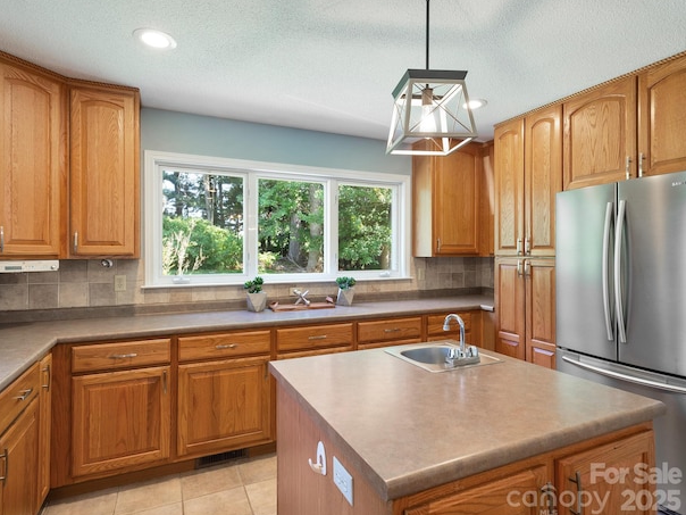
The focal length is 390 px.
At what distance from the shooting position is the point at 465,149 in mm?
3616

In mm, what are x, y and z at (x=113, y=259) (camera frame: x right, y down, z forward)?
(-1583, 16, 2698)

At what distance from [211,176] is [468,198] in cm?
227

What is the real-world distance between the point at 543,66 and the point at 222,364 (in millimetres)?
2563

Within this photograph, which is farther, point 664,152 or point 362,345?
point 362,345

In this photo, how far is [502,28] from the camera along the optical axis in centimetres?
180

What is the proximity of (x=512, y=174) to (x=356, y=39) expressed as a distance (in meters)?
1.72

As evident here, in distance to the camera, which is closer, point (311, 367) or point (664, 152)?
point (311, 367)

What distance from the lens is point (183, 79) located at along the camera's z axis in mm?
2337

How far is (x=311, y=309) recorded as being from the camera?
3074mm

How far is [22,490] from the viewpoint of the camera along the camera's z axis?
1650 mm

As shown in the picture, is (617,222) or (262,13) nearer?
(262,13)

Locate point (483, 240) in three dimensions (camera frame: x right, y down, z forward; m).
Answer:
(1.32, -0.16, 3.68)

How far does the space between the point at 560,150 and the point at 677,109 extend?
0.67 metres

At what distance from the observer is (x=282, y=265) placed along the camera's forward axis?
3.35 m

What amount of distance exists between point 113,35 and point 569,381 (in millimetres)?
2494

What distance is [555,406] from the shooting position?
1.18 meters

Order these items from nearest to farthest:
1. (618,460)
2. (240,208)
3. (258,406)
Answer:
(618,460) → (258,406) → (240,208)

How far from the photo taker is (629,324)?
210cm

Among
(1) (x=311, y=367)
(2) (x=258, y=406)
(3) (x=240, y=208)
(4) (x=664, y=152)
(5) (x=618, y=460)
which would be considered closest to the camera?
(5) (x=618, y=460)

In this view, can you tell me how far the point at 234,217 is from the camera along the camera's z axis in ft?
10.4

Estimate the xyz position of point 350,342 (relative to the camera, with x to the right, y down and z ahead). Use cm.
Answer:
(5, 61, 282)

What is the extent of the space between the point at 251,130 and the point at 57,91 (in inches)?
49.3
